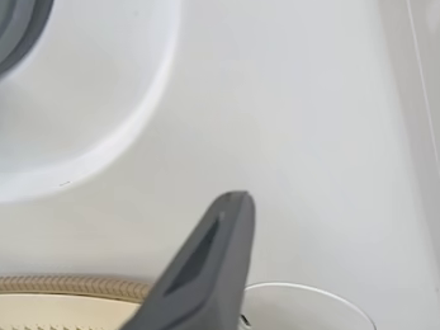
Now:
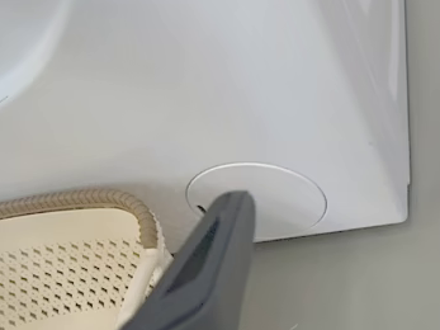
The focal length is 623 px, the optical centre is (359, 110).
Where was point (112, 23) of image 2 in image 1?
[193, 130]
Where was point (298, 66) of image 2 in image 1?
[379, 202]
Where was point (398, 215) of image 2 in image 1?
out of view
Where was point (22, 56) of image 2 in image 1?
[94, 142]
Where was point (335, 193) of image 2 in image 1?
[389, 328]
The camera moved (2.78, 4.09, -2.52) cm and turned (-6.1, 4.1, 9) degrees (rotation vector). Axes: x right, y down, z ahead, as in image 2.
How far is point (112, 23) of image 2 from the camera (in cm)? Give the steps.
Same point in image 1: (193, 130)
Lens distortion: small
With the camera's turn undone = (193, 130) rotated by (6.1, -4.1, -9) degrees = (144, 93)
Parallax in y = 93 - 23 = 70 px
Pixels from centre = 93 - 110 = -17 px
Depth = (focal length · move down - pixels from centre · move ahead) / parallax = (623 · 4.09 - (-17) · (-2.52)) / 70 = (2548.07 - 42.84) / 70 = 2505.23 / 70 = 35.8 cm
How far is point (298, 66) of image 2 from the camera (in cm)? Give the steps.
Same point in image 1: (379, 202)
Lens distortion: small
With the camera's turn undone = (379, 202) rotated by (6.1, -4.1, -9) degrees = (343, 135)
Parallax in y = 135 - 66 = 69 px
Pixels from centre = 135 - 110 = 25 px
Depth = (focal length · move down - pixels from centre · move ahead) / parallax = (623 · 4.09 - 25 · (-2.52)) / 69 = (2548.07 - (-63)) / 69 = 2611.07 / 69 = 37.8 cm
